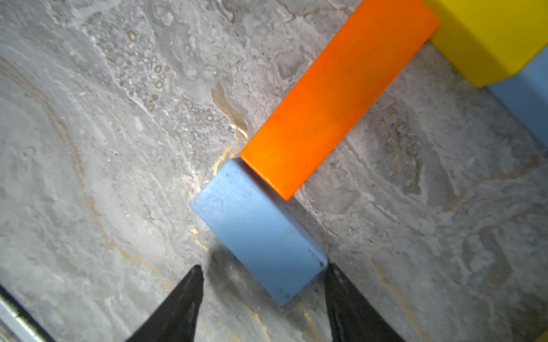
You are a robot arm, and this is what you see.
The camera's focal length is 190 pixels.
> Determine if the end effector, advanced 2 inches along its pointing direction, would still be short of the orange long block near (387, 29). Yes or no?
no
> Determine if the end effector, advanced 2 inches along its pointing direction, would still be short of the yellow block near (489, 36). Yes or no?
no
> Relative to the gripper, how far over to the left or right is the yellow block near (489, 36) (inches)?
right by 3.3
> How far forward must the end effector still travel before its fingertips come level with the light blue block near (237, 204) (inches)?
0.2
